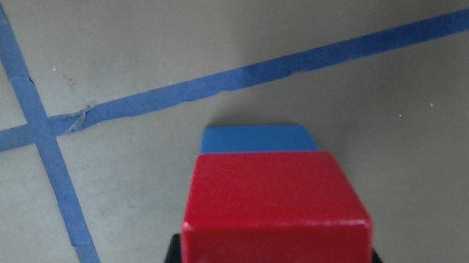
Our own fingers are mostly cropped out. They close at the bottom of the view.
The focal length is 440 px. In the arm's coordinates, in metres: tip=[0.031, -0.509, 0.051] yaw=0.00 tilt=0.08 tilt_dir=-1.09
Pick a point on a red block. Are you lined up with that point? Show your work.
Red block: pixel (275, 239)
Where the gripper would land: (254, 192)
Gap right in the picture ≈ -0.002 m
Gap up in the picture ≈ 0.028 m (as if seen from straight overhead; perspective puts the point's pixel below the landing spot)
Picture right, in the arm's axes = (cos(yaw), sin(yaw)) = (cos(0.00), sin(0.00)) = (1.000, 0.000)
Picture up, in the arm's axes = (-sin(yaw), cos(yaw)) = (0.000, 1.000)
Move = gap right * picture right + gap up * picture up = -0.002 * (1.000, 0.000) + 0.028 * (0.000, 1.000) = (-0.002, 0.028) m
Goal = tip + move = (0.031, -0.509) + (-0.002, 0.028) = (0.029, -0.481) m
Length of the move = sqrt((-0.002)^2 + 0.028^2) = 0.028 m
Lined up (within 0.02 m)? 0.028 >= 0.02, so no
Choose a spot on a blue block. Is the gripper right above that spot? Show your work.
Blue block: pixel (257, 138)
Where the gripper would land: (254, 192)
Gap right in the picture ≈ 0.000 m
Gap up in the picture ≈ 0.034 m
Picture right, in the arm's axes = (cos(yaw), sin(yaw)) = (cos(0.00), sin(0.00)) = (1.000, 0.000)
Picture up, in the arm's axes = (-sin(yaw), cos(yaw)) = (0.000, 1.000)
Move = gap right * picture right + gap up * picture up = 0.000 * (1.000, 0.000) + 0.034 * (0.000, 1.000) = (0.000, 0.034) m
Goal = tip + move = (0.031, -0.509) + (0.000, 0.034) = (0.031, -0.475) m
Length of the move = sqrt(0.000^2 + 0.034^2) = 0.034 m
Lined up (within 0.02 m)? 0.034 >= 0.02, so no
